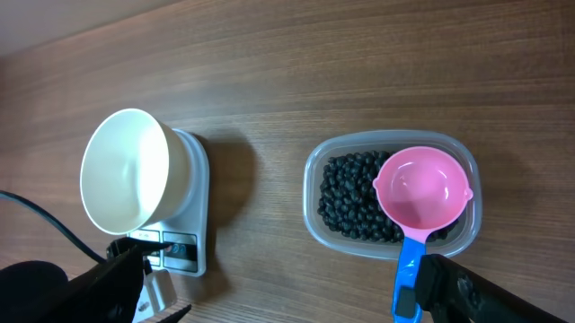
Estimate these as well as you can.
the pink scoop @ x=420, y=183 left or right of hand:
right
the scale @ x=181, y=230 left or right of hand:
left
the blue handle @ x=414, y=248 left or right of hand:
right
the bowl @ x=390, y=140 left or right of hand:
right
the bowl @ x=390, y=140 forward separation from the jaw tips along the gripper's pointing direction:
19.4 centimetres
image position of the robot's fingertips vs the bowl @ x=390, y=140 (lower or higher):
lower
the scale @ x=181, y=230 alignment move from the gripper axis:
left 15.5 centimetres and down 19.9 centimetres
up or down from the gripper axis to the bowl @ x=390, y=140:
down
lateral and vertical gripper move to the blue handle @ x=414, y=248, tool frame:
right 11.2 centimetres and down 10.2 centimetres
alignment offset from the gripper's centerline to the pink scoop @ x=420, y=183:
right 12.2 centimetres and down 5.7 centimetres
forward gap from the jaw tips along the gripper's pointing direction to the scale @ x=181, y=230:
27.4 centimetres
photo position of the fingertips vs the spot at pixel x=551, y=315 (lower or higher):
higher
